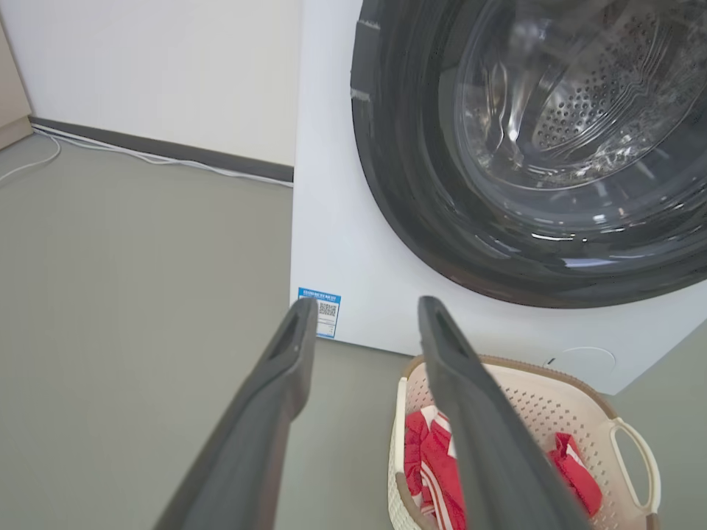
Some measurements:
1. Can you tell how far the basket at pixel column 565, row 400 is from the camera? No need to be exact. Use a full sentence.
Relative to the camera, the basket at pixel column 565, row 400 sits at a depth of 0.47 m.
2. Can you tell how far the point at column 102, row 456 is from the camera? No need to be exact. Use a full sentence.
Relative to the camera, the point at column 102, row 456 sits at a depth of 0.45 m.
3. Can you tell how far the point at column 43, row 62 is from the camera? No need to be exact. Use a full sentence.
Relative to the camera, the point at column 43, row 62 sits at a depth of 0.92 m.
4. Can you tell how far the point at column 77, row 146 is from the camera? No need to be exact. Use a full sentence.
Relative to the camera, the point at column 77, row 146 sits at a depth of 1.02 m.
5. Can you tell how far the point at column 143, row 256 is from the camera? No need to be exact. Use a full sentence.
Relative to the camera, the point at column 143, row 256 sits at a depth of 0.73 m.
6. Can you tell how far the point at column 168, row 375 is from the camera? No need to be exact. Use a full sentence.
Relative to the camera, the point at column 168, row 375 sits at a depth of 0.54 m.
